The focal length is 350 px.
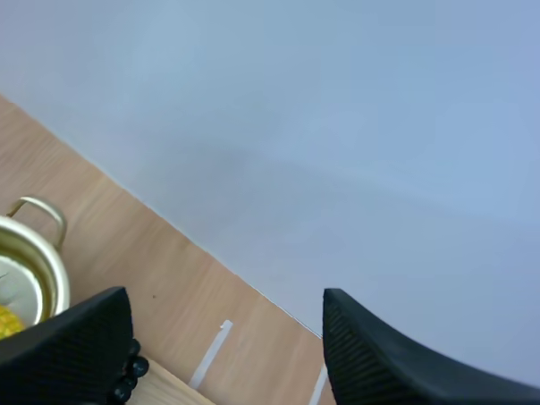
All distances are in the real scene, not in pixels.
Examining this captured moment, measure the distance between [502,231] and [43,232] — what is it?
1.429 ft

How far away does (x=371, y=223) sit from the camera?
0.285 m

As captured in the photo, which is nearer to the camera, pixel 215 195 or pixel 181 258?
pixel 215 195

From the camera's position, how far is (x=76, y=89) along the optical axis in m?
0.340

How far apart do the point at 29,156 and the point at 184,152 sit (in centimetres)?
21.8

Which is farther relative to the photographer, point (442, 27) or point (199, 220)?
point (199, 220)

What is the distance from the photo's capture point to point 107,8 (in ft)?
0.800

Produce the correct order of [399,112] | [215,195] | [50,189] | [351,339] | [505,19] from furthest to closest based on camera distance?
[50,189] → [215,195] → [399,112] → [505,19] → [351,339]

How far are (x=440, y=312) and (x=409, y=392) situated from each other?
31.4 cm

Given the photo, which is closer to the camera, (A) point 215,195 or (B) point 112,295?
(B) point 112,295

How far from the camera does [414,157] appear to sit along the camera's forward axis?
22.1cm

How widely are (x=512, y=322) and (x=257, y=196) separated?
248 mm

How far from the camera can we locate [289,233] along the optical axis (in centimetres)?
35.4

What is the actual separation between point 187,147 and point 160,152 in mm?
44

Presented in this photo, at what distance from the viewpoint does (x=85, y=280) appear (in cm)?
38.9

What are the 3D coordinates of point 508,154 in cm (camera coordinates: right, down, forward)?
(13.2, -2.7, 19.2)

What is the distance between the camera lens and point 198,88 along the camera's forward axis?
0.860 feet

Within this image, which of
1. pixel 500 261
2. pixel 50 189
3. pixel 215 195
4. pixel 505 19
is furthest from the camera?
pixel 50 189

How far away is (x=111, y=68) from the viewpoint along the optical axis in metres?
0.292

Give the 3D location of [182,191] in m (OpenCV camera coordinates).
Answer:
(-0.099, -0.012, 0.391)

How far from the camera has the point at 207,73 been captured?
0.813ft

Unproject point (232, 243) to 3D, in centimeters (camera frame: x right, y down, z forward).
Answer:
(-4.7, 5.1, 42.6)

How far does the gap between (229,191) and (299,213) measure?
0.248 feet
